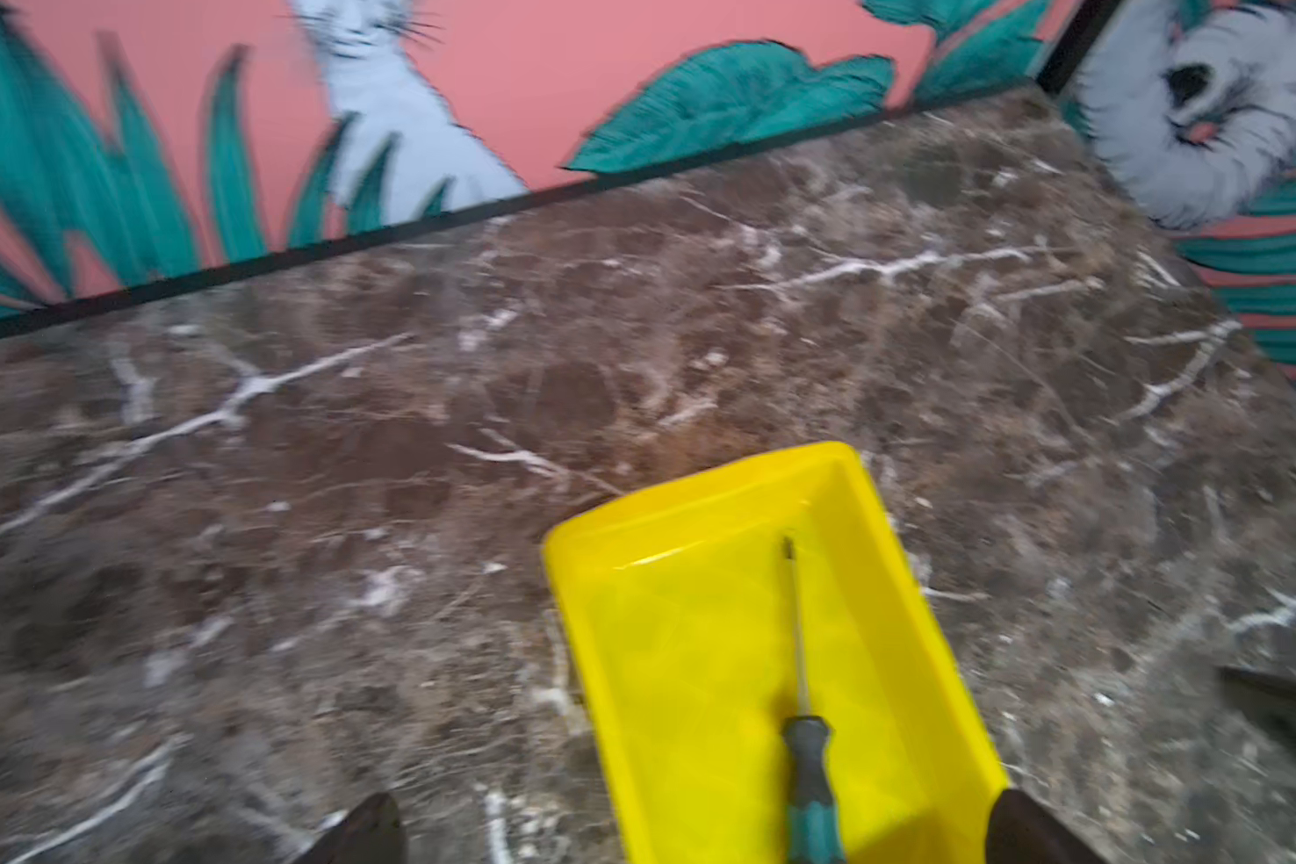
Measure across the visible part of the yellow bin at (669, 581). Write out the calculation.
Real size ≈ 17.5 cm
Edges: (613, 807), (976, 710)
Apparent size = √((976 - 613)² + (807 - 710)²) = 376 px
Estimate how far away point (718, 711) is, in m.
0.336
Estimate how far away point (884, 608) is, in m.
0.327
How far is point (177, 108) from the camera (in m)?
0.356
